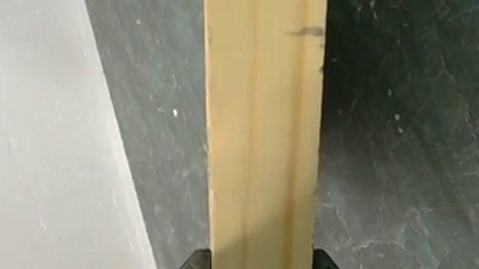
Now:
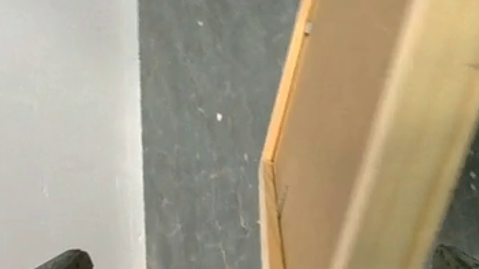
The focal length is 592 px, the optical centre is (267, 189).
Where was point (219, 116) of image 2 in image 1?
[175, 112]
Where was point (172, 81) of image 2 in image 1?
[132, 86]
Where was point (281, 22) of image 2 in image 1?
[199, 0]
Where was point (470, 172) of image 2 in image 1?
[394, 115]
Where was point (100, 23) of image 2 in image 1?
[59, 47]
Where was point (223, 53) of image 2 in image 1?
[162, 47]
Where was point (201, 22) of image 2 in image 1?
[138, 20]
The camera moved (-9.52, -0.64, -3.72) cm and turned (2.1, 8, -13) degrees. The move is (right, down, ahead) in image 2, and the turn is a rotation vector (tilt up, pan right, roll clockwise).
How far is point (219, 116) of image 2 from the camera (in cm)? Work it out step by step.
In image 1: (175, 112)
Lens distortion: small
Corrected for the turn = (175, 112) rotated by (-2.1, -8, 13) degrees = (107, 103)
Parallax in x = 107 - 219 = -112 px
Pixels from centre = 107 - 267 = -160 px
Depth = (focal length · move right - pixels from centre · move ahead) / parallax = (592 · (-9.52) - (-160) · (-3.72)) / (-112) = (-5635.84 - 595.2) / (-112) = -6231.04 / (-112) = 55.6 cm
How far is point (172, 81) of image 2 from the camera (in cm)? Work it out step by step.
In image 1: (132, 86)
Lens distortion: small
Corrected for the turn = (132, 86) rotated by (-2.1, -8, 13) degrees = (69, 66)
Parallax in x = 69 - 172 = -103 px
Pixels from centre = 69 - 267 = -198 px
Depth = (focal length · move right - pixels from centre · move ahead) / parallax = (592 · (-9.52) - (-198) · (-3.72)) / (-103) = (-5635.84 - 736.56) / (-103) = -6372.4 / (-103) = 61.9 cm
